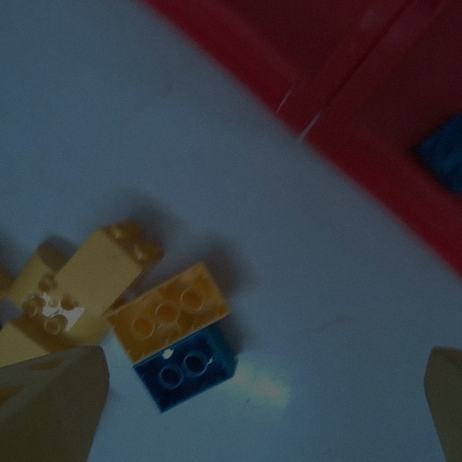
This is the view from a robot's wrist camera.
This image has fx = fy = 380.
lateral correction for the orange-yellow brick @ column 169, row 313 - left
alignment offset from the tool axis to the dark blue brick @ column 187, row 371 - 4 cm to the left, 9 cm down
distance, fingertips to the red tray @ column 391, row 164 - 11 cm
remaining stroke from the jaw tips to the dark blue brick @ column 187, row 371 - 8 cm
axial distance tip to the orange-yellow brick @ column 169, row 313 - 10 cm
